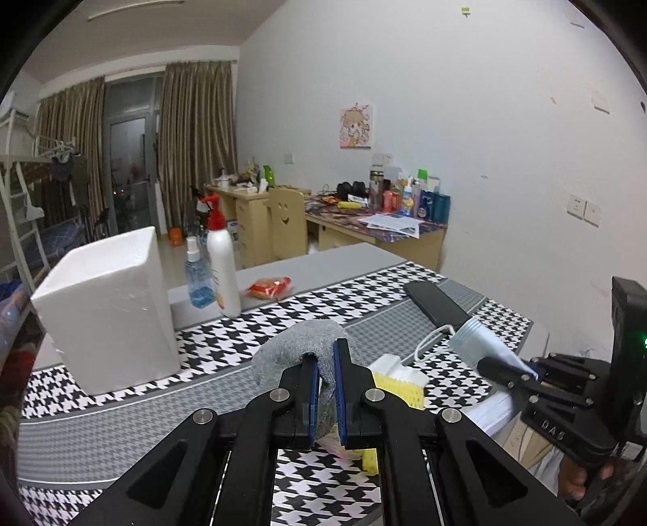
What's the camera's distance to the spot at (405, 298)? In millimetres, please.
472
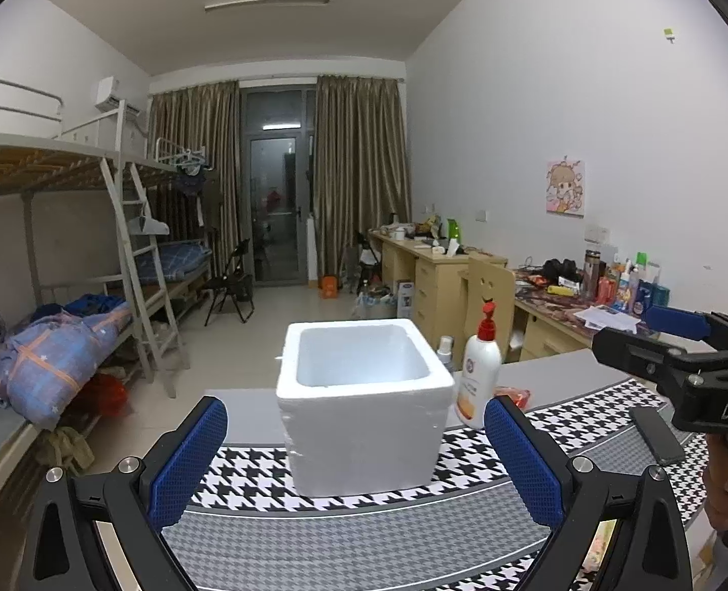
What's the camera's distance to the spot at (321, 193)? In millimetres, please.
3603
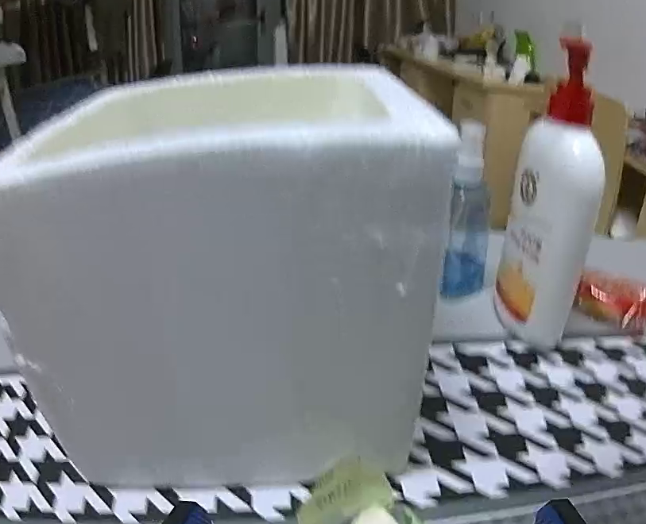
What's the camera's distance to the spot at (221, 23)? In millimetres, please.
3382
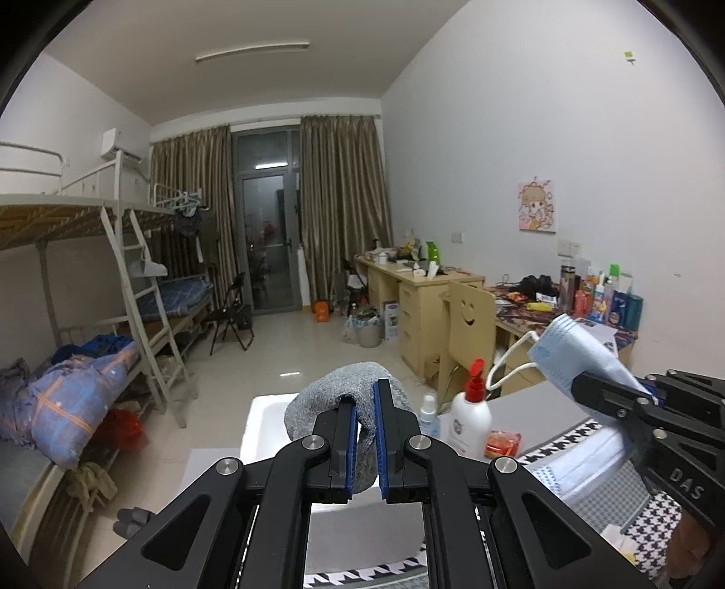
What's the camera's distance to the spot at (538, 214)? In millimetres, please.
1303
